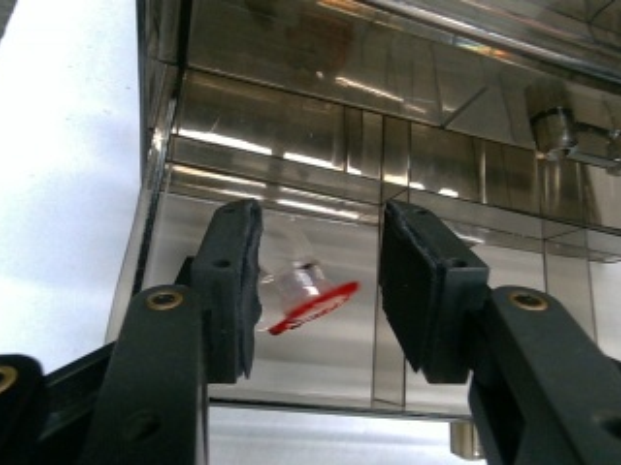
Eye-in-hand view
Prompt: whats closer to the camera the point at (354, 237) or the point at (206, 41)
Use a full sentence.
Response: In the depth comparison of the point at (354, 237) and the point at (206, 41), the closer one is the point at (206, 41).

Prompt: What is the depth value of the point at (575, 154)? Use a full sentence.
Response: In camera coordinates, the point at (575, 154) has a depth of 11.7 centimeters.

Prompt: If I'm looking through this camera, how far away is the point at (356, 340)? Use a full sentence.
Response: From the viewpoint of this photo, the point at (356, 340) is 16.8 centimeters away.

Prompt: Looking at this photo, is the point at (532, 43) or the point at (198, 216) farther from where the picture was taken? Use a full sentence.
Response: Checking the point at (532, 43) against the point at (198, 216), the farther from the camera turns out to be the point at (198, 216).

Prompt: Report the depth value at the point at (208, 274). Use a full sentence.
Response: The point at (208, 274) has a depth from the camera of 7.4 centimeters.

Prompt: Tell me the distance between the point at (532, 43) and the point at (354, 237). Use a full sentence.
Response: The point at (532, 43) and the point at (354, 237) are 10.2 centimeters apart.

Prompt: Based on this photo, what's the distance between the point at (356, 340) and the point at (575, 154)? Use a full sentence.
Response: A string stretched from the point at (356, 340) to the point at (575, 154) would measure 9.8 centimeters.

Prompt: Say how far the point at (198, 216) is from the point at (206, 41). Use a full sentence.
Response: The point at (198, 216) and the point at (206, 41) sit about 7.9 centimeters from each other.

